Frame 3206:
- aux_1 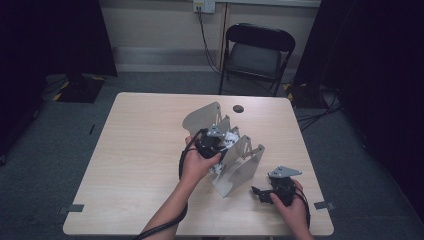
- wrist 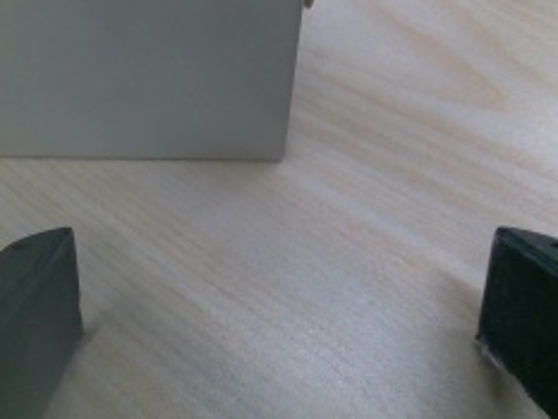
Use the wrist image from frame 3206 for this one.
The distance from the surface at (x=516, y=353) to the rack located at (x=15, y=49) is 0.110 m.
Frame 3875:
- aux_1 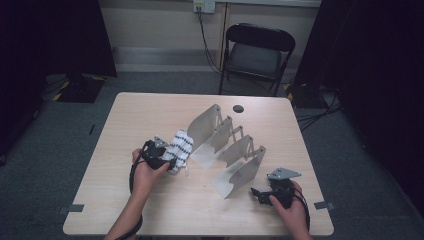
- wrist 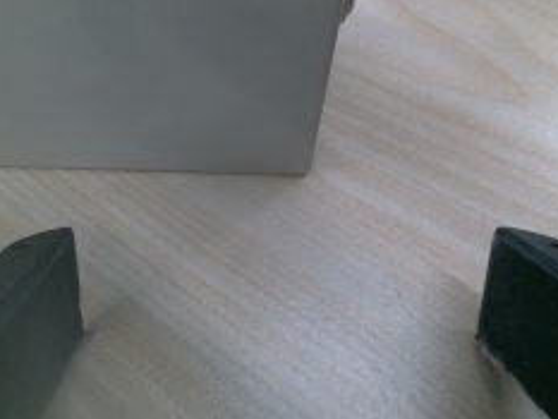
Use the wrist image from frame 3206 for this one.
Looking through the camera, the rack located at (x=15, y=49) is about 0.104 m away.
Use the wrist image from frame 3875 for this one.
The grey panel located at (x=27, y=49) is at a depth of 0.104 m.
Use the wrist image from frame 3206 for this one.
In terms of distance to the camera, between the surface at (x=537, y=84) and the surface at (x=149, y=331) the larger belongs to the surface at (x=537, y=84).
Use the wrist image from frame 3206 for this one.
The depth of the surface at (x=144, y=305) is 0.108 m.
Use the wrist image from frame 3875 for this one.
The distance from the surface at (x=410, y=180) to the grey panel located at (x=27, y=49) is 0.091 m.
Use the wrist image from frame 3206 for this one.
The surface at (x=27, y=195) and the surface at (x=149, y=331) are 0.046 m apart.
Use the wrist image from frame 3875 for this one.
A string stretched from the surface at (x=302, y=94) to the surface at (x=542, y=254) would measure 0.057 m.
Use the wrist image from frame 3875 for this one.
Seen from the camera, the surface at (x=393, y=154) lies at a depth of 0.133 m.
